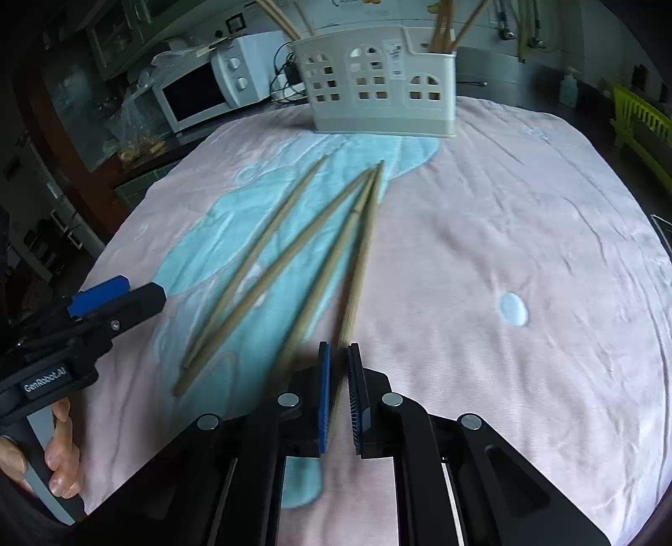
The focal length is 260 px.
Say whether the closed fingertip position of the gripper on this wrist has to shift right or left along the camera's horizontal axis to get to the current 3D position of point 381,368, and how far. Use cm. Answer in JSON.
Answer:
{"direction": "right", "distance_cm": 2.2}

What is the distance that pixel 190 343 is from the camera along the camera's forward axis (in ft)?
0.513

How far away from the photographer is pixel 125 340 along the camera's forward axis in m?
0.169

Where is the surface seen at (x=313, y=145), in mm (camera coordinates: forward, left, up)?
(294, 28, 179)

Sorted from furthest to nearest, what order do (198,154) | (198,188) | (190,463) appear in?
(198,154) > (198,188) > (190,463)

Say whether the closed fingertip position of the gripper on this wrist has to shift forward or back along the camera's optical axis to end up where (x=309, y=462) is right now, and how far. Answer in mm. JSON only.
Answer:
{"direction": "back", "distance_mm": 27}

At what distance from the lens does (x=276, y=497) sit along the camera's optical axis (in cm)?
4.3

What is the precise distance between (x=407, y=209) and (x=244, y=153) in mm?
269

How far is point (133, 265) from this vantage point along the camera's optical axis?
0.229m

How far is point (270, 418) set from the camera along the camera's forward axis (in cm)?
6.7

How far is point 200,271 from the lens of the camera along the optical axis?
19.5 cm

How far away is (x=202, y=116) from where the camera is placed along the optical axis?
676 millimetres

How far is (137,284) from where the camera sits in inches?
8.13

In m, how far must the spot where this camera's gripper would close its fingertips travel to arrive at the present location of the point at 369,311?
0.032

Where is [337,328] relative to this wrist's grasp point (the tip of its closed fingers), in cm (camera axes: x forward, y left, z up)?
(1.3, 0.0, 1.3)

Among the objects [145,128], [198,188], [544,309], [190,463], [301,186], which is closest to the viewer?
[190,463]

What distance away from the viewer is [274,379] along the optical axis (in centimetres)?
13.2

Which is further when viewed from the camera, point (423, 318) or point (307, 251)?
point (307, 251)

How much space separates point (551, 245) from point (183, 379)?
0.274 m

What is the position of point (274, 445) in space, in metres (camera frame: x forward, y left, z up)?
(0.056, 0.016, -0.041)

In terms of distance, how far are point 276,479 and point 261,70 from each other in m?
0.894

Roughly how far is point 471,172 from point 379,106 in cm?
14.0

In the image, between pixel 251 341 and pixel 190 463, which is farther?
pixel 251 341

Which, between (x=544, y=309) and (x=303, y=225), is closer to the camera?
(x=544, y=309)

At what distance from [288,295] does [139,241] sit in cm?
24.8

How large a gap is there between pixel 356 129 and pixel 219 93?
0.647 m

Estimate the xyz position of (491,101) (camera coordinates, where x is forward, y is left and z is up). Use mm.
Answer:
(330, -297, 351)
